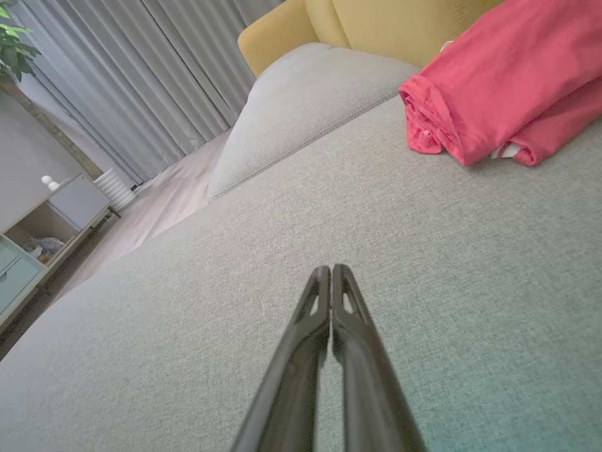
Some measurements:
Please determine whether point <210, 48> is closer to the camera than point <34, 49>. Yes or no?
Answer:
No.
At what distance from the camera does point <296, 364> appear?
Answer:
The camera is 67 mm from point <296, 364>.
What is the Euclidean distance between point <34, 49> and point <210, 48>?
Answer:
Roughly 1451 mm.
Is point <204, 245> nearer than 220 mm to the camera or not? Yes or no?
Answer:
No.
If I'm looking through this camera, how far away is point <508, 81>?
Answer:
It's 209 mm away.
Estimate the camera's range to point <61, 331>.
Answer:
394 mm, roughly.
